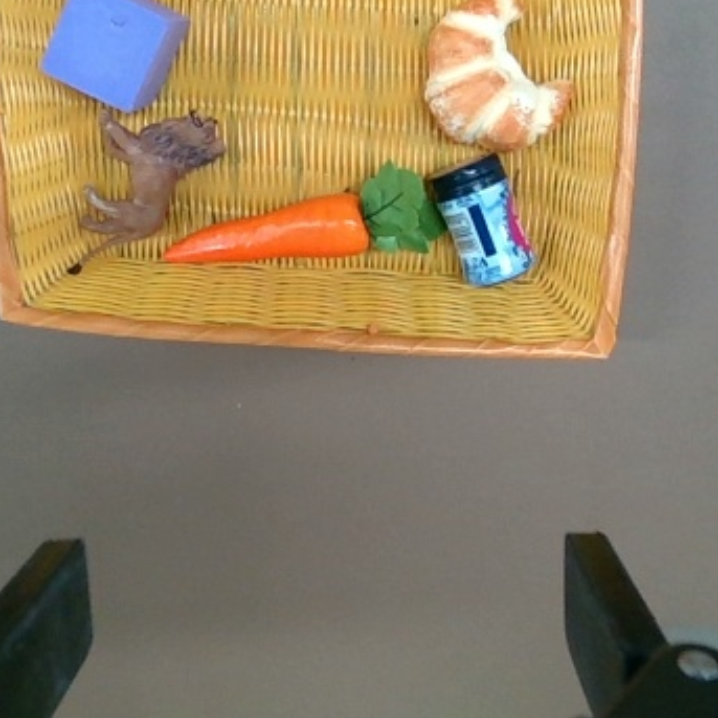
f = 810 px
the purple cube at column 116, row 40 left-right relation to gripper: Left.
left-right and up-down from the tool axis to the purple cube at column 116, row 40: Left: 14.4 centimetres, up: 14.8 centimetres.
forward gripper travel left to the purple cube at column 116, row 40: 33.5 centimetres.
